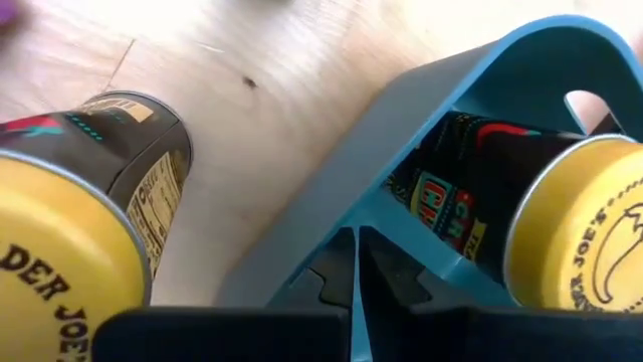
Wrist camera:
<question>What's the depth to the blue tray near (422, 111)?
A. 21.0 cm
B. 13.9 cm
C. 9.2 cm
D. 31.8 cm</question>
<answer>C. 9.2 cm</answer>
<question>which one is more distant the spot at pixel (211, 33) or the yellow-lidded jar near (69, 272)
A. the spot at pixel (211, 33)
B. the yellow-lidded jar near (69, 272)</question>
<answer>A. the spot at pixel (211, 33)</answer>
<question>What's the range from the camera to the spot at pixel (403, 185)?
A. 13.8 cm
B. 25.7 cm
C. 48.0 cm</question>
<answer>A. 13.8 cm</answer>
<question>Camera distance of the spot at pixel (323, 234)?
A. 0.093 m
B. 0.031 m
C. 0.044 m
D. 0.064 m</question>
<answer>A. 0.093 m</answer>
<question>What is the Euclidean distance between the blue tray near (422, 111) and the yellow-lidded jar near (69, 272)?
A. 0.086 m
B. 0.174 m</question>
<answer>A. 0.086 m</answer>
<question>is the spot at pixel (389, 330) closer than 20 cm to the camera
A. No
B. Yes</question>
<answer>B. Yes</answer>
